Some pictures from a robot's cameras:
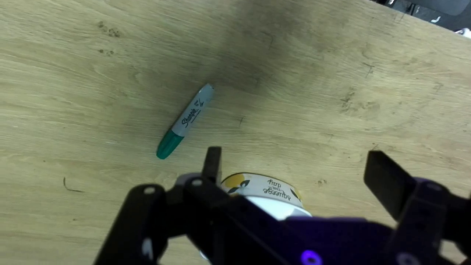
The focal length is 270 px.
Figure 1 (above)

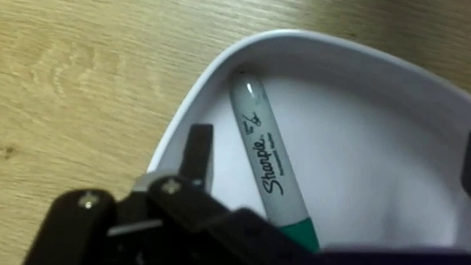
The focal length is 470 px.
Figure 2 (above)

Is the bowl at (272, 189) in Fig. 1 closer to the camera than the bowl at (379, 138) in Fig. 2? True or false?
false
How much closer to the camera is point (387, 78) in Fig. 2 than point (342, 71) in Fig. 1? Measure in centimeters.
14.2 cm
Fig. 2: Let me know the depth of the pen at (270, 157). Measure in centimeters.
26.6 cm
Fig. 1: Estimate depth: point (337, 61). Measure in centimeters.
37.0 cm
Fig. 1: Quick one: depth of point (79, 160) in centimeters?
39.1 cm
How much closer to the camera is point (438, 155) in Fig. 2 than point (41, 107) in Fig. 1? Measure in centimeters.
6.4 cm
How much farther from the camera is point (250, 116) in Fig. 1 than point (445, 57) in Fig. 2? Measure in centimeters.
11.9 cm
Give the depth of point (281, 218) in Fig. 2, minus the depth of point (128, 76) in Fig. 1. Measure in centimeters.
-7.6 cm
